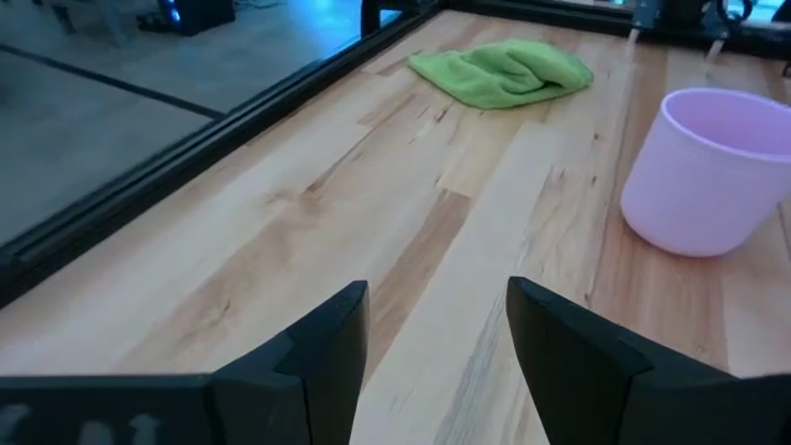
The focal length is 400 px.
Q1. Determine whether the green cloth seen at (512, 73) is positioned to the right of the gripper in the frame. Reply YES or NO.
A1. YES.

Q2. Along the approach axis, how far is the green cloth seen at (512, 73) ahead of the jaws?
A2. 36.1 centimeters.

Q3. Tell me whether the hand should shift up or down, as the wrist camera sees it, to point at the green cloth seen at (512, 73).
A3. Up.

